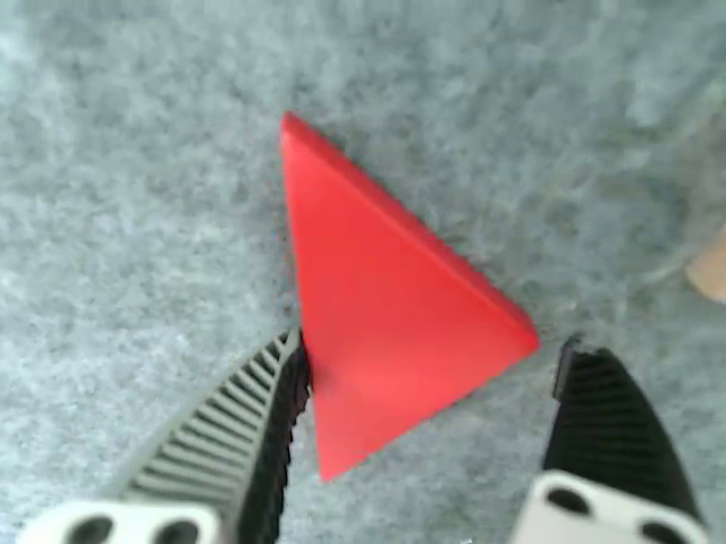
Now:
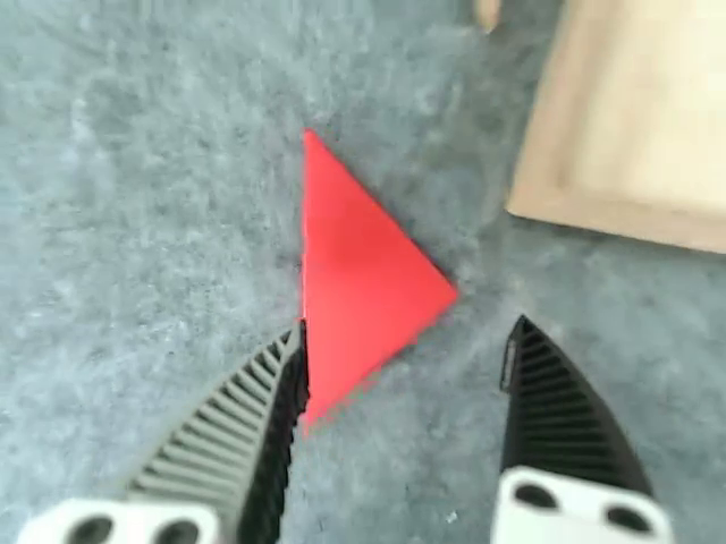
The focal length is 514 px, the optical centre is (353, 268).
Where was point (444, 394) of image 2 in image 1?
[497, 449]
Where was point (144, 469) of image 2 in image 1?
on the gripper
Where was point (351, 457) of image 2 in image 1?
[370, 488]
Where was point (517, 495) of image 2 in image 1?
on the gripper
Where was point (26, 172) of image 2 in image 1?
out of view
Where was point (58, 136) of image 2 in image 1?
out of view
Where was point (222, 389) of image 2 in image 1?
on the gripper
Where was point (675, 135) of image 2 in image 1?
out of view
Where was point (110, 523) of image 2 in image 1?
on the gripper
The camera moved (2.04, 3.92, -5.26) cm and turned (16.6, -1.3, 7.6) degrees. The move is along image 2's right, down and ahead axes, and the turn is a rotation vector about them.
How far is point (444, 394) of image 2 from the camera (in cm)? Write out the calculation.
In image 1: (497, 449)
Lens distortion: small
Corrected for the turn = (497, 449) rotated by (-16.6, 1.3, -7.6) degrees = (571, 616)
Parallax in y = 616 − 394 = 222 px
Pixels from centre = 616 − 268 = 348 px
Depth = (focal length × move down − pixels from centre × move ahead) ÷ parallax = (514 × 3.92 − 348 × (-5.26)) ÷ 222 = (2014.88 − (-1830.48)) ÷ 222 = 3845.36 ÷ 222 = 17.3 cm
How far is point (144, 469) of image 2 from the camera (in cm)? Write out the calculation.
In image 1: it moves with the camera, so can't triangulate
Depth ≈ 8.4 cm
